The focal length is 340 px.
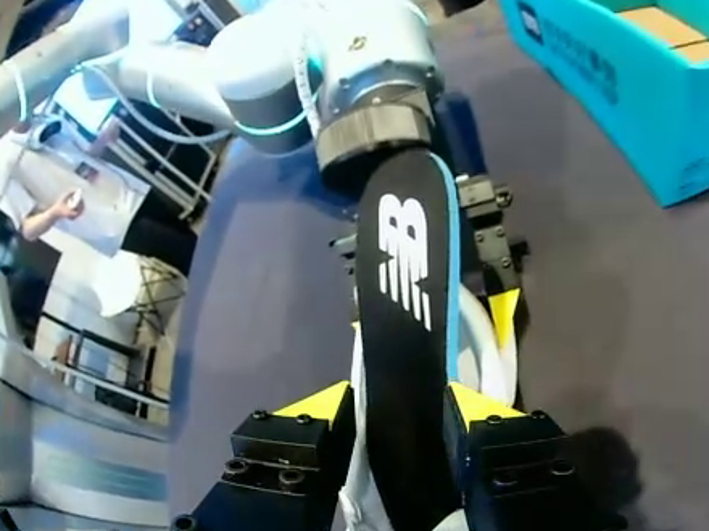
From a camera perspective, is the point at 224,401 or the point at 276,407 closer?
the point at 276,407

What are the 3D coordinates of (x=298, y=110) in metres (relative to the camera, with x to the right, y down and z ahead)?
(-0.059, -0.153, 0.310)

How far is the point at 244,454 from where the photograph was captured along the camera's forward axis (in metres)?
0.079

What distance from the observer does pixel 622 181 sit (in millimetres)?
219

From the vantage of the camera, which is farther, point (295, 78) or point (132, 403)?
point (132, 403)

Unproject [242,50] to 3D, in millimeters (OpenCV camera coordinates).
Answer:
(-107, -189, 248)

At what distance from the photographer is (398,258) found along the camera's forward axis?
152 mm

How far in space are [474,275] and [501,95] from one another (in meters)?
0.275

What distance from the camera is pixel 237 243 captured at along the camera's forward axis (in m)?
0.510

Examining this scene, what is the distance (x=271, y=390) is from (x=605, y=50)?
44.0 cm

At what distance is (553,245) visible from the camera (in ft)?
0.776

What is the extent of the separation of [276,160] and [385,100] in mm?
416

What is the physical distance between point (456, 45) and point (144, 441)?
1.059m

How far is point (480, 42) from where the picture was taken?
1.422ft

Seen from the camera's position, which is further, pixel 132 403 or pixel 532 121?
pixel 132 403

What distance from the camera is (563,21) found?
20.9cm

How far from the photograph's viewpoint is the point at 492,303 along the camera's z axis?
0.637ft

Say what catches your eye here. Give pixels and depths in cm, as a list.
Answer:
- insole [408, 333]: 14.3 cm
